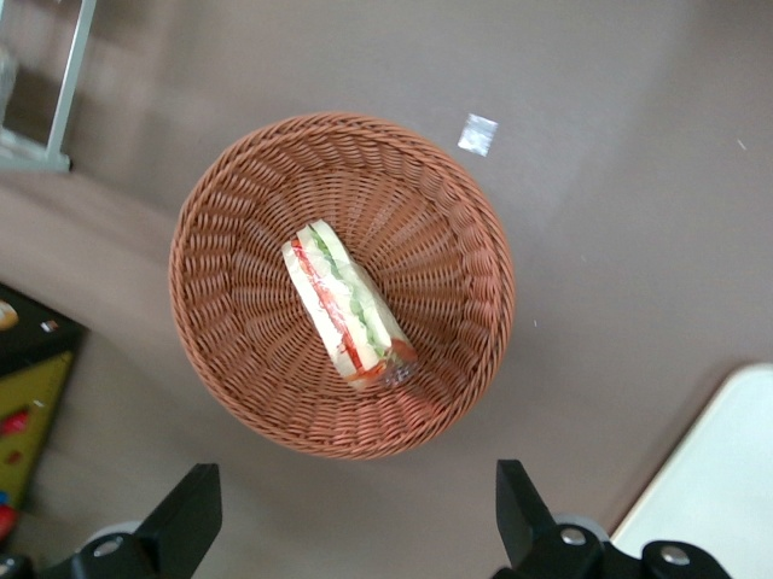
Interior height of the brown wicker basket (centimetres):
4.4 cm
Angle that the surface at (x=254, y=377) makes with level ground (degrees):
61 degrees
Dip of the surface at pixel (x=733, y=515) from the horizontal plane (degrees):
2 degrees
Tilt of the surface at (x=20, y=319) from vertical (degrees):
1 degree
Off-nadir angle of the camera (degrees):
13 degrees
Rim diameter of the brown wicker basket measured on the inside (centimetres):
27.3 cm
